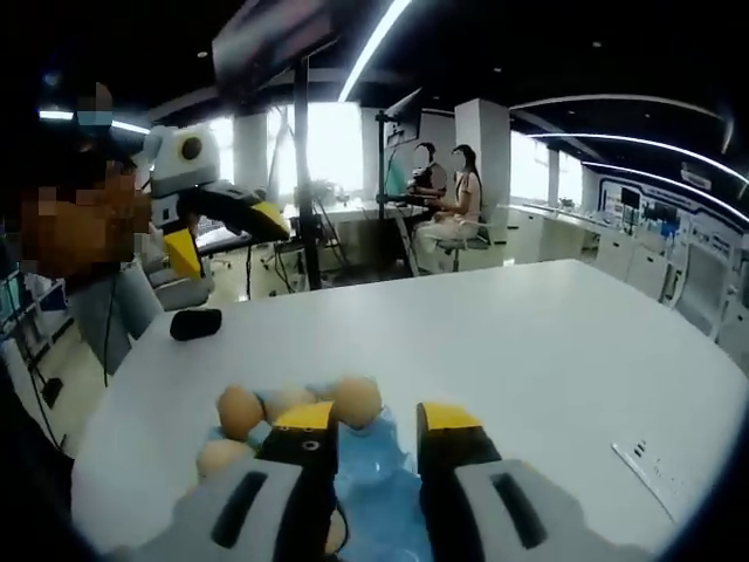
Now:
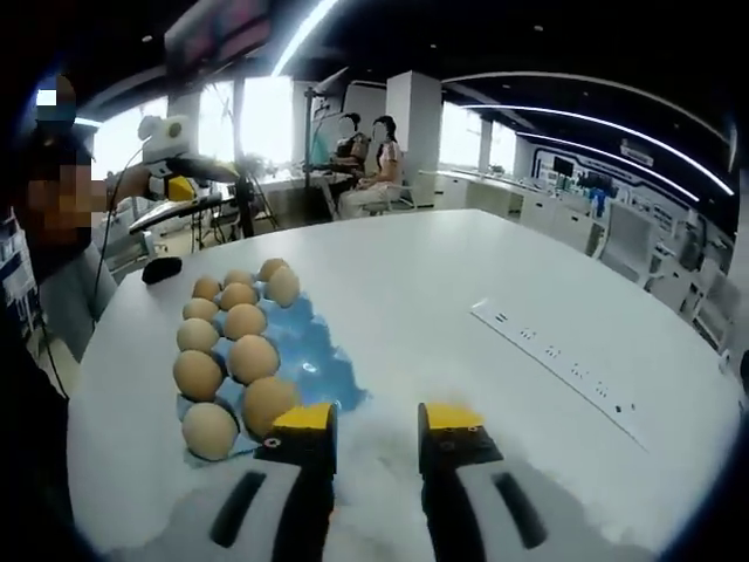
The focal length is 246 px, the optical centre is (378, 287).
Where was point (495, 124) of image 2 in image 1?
[561, 154]
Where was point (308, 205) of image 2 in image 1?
[381, 238]
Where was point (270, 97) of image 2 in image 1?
[338, 123]
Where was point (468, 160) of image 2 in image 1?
[538, 194]
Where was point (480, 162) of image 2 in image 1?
[549, 195]
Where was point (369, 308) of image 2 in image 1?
hidden
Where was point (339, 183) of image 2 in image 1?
[415, 216]
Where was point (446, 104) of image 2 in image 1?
[514, 134]
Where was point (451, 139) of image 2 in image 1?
[520, 171]
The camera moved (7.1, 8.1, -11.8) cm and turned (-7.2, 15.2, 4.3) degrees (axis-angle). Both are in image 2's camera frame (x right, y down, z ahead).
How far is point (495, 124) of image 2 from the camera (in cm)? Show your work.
Same point in image 1: (561, 154)
Lens distortion: too large to triangulate
Depth ≈ 491.5 cm
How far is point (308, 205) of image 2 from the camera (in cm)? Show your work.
Same point in image 1: (381, 238)
Lens distortion: small
With the camera's turn undone = (381, 238) rotated by (7.2, -15.2, -4.3) degrees = (308, 205)
Parallax in x = 308 - 308 = 0 px, too small to triangulate
Depth ≈ 202.0 cm
